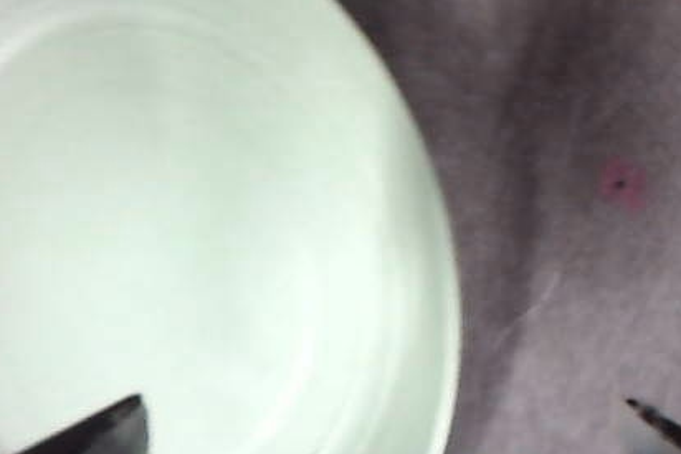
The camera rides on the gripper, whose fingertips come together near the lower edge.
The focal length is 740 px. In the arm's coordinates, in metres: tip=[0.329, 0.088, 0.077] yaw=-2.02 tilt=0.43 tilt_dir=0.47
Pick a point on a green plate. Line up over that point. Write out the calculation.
Green plate: at (136, 258)
Spot straight below the gripper: (486, 365)
Error right in the image ≈ -0.100 m
Error up in the image ≈ 0.022 m
Image right, in the arm's axes = (cos(yaw), sin(yaw)) = (cos(-2.02), sin(-2.02)) = (-0.434, -0.901)
Image up, in the arm's axes = (-sin(yaw), cos(yaw)) = (0.901, -0.434)
Move = error right × image right + error up × image up = -0.100 × (-0.434, -0.901) + 0.022 × (0.901, -0.434) = (0.063, 0.081) m
Goal = tip + move = (0.329, 0.088) + (0.063, 0.081) = (0.392, 0.169) m
Length of the move = √(0.063² + 0.081²) = 0.103 m
Lined up before the move (within 0.02 m)? 0.103 ≥ 0.02, so no
